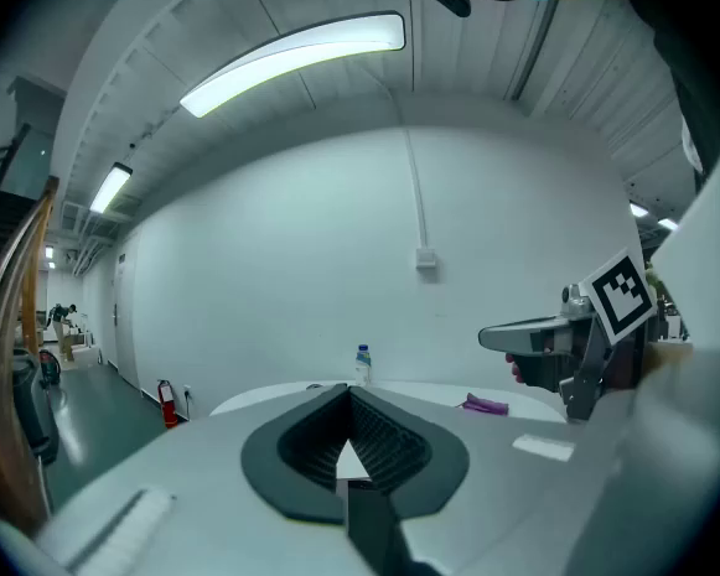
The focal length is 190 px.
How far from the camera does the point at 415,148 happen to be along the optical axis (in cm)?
94.7

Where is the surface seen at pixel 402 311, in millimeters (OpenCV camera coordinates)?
(204, 113, 894)

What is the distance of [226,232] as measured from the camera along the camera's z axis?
112.0cm

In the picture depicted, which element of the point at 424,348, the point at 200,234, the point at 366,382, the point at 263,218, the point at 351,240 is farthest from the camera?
the point at 200,234

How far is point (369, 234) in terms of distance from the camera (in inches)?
37.32

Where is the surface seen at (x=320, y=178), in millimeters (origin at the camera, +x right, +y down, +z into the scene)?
(-230, -661, 1026)

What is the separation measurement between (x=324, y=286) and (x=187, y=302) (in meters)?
1.20

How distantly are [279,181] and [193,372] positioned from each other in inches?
62.94

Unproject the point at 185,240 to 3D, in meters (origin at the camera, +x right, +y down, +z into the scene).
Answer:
(-1.491, -0.425, 1.209)

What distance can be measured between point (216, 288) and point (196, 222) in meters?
0.67

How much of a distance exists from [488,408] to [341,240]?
97.4 cm

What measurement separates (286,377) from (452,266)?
1.07m

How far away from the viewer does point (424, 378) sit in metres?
0.85

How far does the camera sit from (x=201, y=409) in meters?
1.06

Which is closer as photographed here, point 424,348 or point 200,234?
point 424,348

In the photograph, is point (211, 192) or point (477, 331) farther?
point (211, 192)

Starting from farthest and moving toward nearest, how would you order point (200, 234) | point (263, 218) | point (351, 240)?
point (200, 234) > point (263, 218) > point (351, 240)

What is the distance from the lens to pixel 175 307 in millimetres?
1174

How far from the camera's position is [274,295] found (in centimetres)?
100.9

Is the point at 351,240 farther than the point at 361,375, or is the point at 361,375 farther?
the point at 351,240

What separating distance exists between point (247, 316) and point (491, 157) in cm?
176.9

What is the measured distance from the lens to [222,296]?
3.539 feet

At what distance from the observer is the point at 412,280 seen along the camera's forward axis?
0.90 metres
